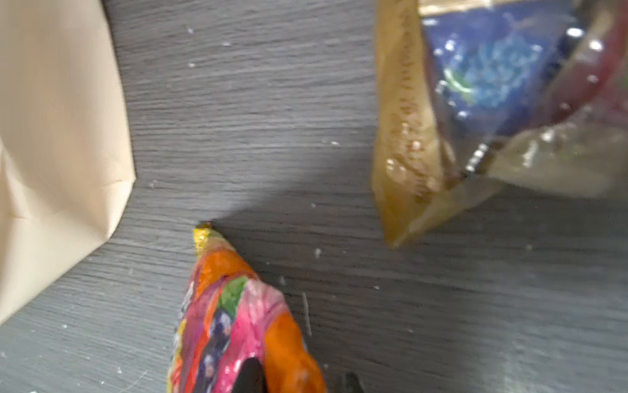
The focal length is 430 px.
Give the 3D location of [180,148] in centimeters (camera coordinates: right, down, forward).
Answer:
(-6.2, -2.2, 19.8)

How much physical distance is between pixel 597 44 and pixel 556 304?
0.084 metres

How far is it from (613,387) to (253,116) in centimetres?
14.8

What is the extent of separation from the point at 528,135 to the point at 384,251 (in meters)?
0.079

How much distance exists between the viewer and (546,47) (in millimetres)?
79

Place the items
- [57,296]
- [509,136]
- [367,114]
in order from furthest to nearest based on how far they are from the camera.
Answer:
[57,296] → [367,114] → [509,136]

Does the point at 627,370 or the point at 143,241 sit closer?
the point at 627,370

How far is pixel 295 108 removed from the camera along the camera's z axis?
16.5 cm

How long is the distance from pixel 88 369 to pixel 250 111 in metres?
0.180

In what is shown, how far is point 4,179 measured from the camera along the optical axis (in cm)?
17.4

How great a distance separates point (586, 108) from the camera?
0.080 m

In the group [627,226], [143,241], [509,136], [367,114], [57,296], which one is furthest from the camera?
[57,296]

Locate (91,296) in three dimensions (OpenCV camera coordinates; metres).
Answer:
(-0.124, 0.051, 0.246)

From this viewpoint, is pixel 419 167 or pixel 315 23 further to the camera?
pixel 315 23

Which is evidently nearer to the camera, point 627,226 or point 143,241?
point 627,226

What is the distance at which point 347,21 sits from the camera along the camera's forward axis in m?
0.150

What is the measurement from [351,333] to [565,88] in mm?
117

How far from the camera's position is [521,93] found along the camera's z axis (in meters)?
0.084

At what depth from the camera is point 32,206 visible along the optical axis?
0.611 ft

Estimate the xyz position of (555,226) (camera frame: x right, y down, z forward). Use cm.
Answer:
(7.3, 0.8, 12.9)

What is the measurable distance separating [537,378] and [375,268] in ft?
0.194

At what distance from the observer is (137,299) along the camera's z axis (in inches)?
8.95

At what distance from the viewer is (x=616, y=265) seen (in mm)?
124
